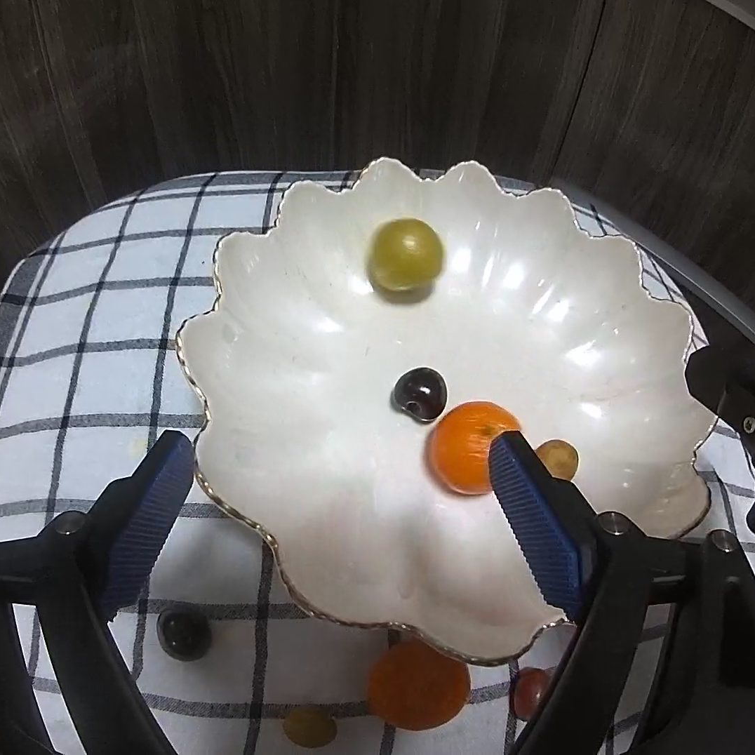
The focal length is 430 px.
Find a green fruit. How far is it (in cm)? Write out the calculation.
Location: (406, 254)
Edge pixels: (401, 295), (411, 218)
Size in the image = √((411 - 401)² + (295 - 218)²) = 78 px
Real size ≈ 4.7 cm
Distance from the camera = focal length × real size / size in the image = 430 × 4.7 / 78 = 25.9 cm
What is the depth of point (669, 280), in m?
0.321
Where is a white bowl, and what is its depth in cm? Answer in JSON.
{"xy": [613, 292], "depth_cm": 24.3}
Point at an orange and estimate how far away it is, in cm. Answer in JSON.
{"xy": [416, 685], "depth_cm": 12.1}
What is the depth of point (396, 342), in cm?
26.1
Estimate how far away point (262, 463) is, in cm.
18.2
